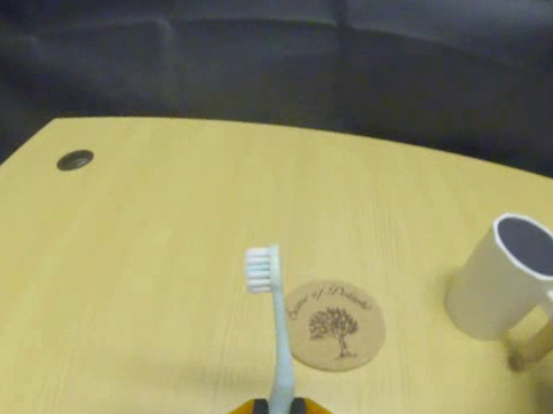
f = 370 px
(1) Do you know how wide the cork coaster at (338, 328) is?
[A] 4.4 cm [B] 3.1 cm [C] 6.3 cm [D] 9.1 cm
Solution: D
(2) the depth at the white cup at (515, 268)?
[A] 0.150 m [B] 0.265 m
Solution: B
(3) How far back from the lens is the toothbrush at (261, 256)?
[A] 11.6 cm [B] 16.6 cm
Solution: B
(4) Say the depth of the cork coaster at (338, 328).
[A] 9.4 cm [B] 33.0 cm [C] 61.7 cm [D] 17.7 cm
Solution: B
